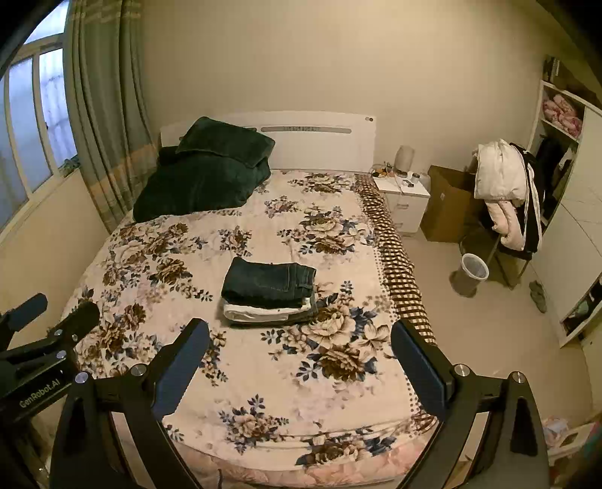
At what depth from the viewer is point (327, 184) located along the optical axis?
1616mm

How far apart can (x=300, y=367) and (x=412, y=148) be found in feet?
6.390

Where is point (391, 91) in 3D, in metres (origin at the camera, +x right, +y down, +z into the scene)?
(0.735, -1.309, 1.411)

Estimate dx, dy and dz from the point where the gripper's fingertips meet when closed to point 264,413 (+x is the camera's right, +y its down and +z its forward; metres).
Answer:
(-0.109, 0.453, 0.460)

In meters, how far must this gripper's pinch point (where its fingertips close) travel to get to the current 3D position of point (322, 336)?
0.699

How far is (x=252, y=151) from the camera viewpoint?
1.502 metres

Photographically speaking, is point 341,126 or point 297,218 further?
point 341,126

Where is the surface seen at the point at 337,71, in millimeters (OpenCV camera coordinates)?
(290, -1396, 1336)

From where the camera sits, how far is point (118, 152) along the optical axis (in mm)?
1253

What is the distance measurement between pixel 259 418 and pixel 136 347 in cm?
55.4

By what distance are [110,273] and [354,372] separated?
4.217 ft

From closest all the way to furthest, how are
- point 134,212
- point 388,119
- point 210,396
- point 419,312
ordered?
point 210,396 → point 419,312 → point 134,212 → point 388,119

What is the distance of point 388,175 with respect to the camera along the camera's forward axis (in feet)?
5.919

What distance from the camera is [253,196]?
1.484m

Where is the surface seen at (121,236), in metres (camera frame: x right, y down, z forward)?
(-1.147, -0.122, 1.165)

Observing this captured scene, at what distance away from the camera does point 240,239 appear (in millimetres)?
1169

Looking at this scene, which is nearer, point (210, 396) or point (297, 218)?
point (210, 396)

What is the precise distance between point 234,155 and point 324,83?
899 mm

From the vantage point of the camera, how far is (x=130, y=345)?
0.693 metres

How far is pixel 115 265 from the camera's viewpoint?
3.255 feet

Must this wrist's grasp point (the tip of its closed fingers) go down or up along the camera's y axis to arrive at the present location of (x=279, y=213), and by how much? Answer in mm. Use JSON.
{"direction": "up", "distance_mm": 277}

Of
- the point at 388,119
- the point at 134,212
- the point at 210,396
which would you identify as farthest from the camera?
the point at 388,119

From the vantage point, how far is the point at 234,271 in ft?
2.634

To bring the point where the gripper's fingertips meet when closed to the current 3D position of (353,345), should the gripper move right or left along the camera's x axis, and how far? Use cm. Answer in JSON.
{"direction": "right", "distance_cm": 18.8}

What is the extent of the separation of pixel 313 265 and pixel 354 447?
763 millimetres

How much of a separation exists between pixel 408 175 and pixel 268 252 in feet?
4.958
